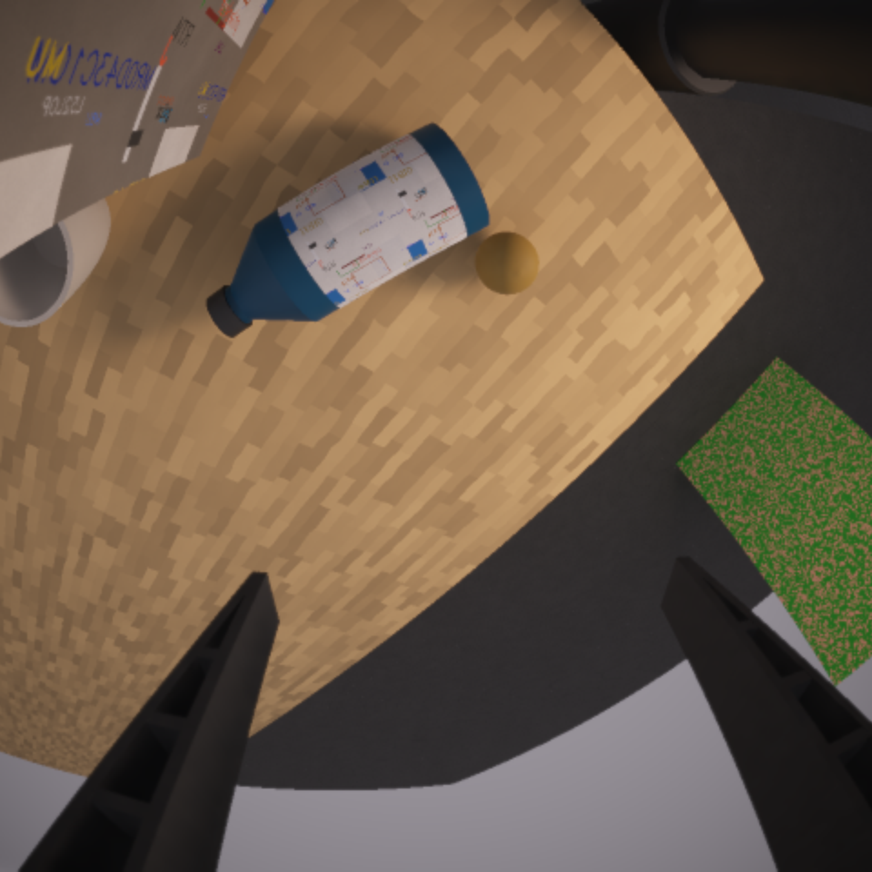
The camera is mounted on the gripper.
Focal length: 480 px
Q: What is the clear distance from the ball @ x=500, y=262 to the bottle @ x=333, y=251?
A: 1.8 cm
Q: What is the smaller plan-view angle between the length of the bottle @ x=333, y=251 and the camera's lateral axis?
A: 26°
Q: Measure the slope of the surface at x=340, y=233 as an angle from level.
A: 18°
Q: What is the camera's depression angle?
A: 49°
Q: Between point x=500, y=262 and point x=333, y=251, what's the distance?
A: 10.9 cm
